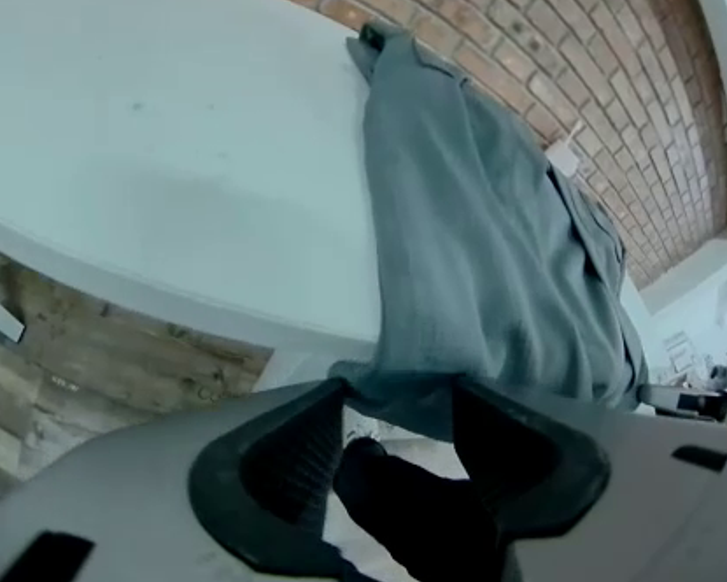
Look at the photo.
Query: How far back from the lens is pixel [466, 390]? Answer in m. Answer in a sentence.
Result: Pixel [466, 390] is at a depth of 0.085 metres.
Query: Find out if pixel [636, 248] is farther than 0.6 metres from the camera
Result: Yes
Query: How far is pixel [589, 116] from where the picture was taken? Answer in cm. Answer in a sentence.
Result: Along the camera's viewing axis, pixel [589, 116] is 46.2 centimetres out.
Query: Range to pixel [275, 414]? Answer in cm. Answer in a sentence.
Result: The range from the camera to pixel [275, 414] is 6.8 centimetres.
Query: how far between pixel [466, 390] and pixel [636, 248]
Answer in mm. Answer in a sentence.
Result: distance from pixel [466, 390] to pixel [636, 248] is roughly 1577 millimetres
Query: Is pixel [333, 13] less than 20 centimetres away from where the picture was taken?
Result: No
